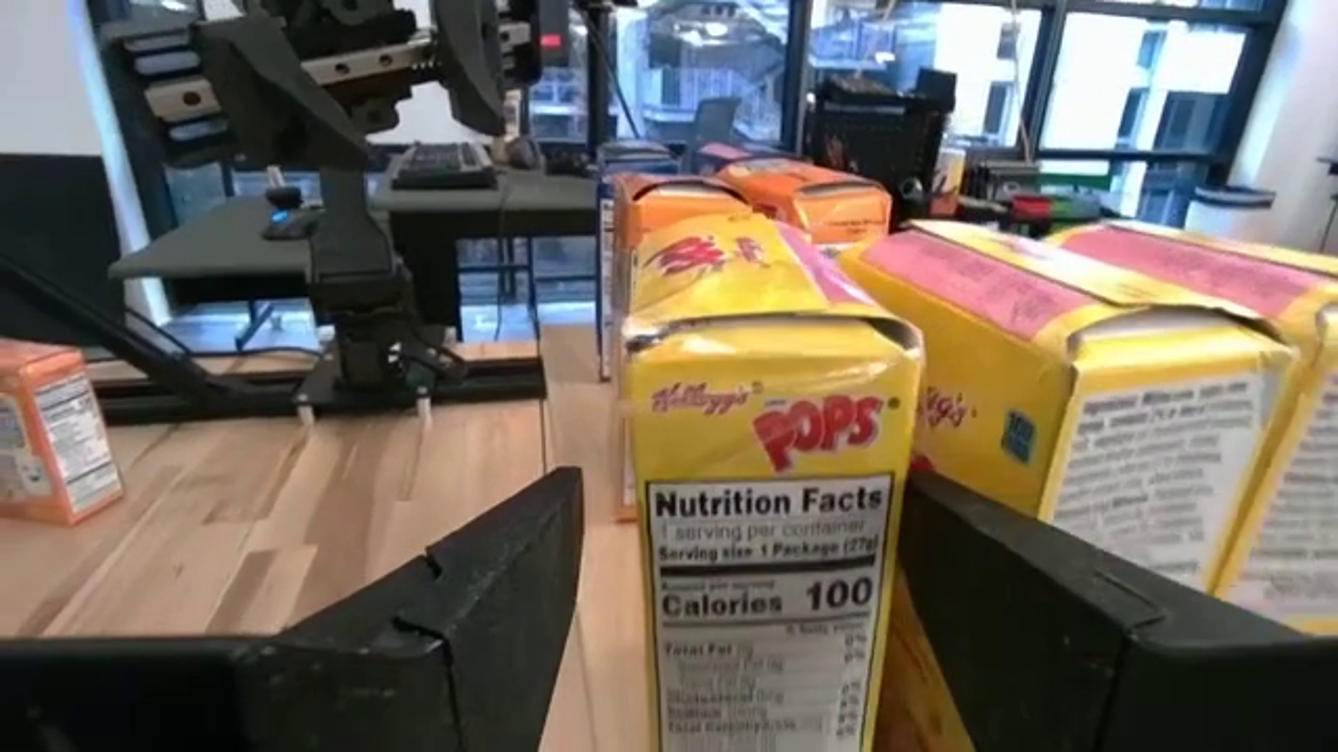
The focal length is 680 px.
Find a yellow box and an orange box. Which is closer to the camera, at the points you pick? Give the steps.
Yellow box: at (1280, 573), depth ≈ 11.9 cm
Orange box: at (57, 468), depth ≈ 46.5 cm
Comparison: 11.9 < 46.5
Closer: yellow box
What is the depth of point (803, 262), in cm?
12.2
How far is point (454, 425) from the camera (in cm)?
65.0
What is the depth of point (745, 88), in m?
3.576
